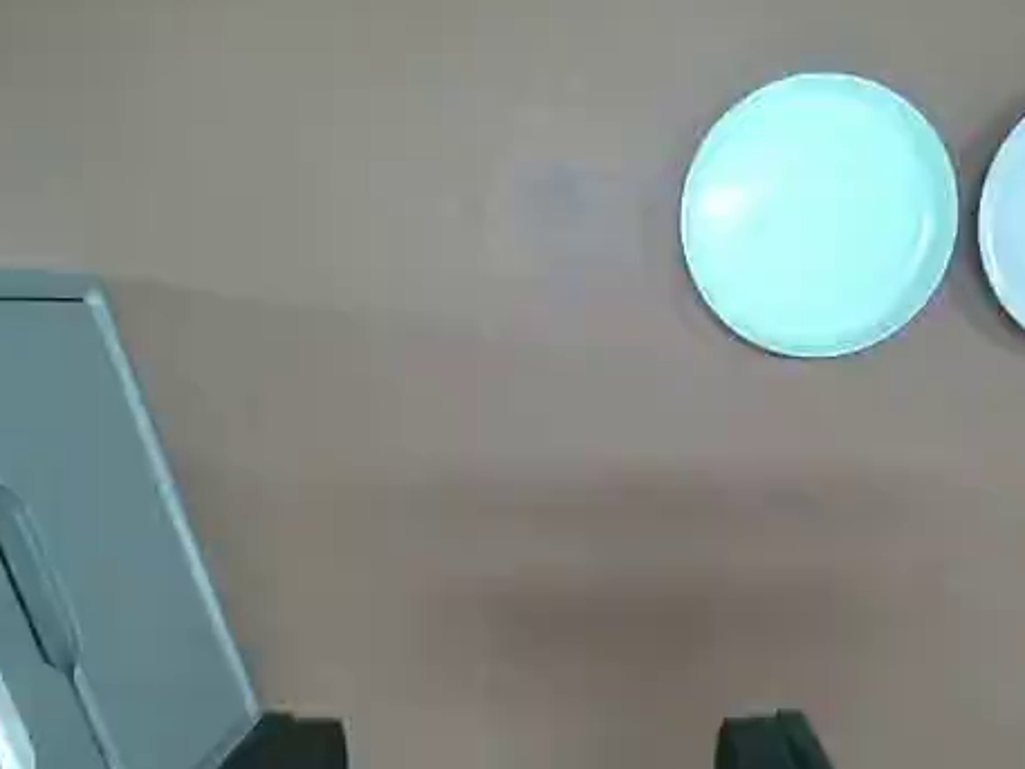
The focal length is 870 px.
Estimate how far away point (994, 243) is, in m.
0.590
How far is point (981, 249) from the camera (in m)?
0.582
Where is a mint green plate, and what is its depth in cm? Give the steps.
Position in the image: (817, 202)
Edges: (819, 75), (819, 355)
Size in pixels = 355 - 75 = 280 px
Physical size: about 18.4 cm
Depth = focal length * physical size / size in pixels = 870 * 18.4 / 280 = 57.2 cm
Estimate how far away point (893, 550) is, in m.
0.630
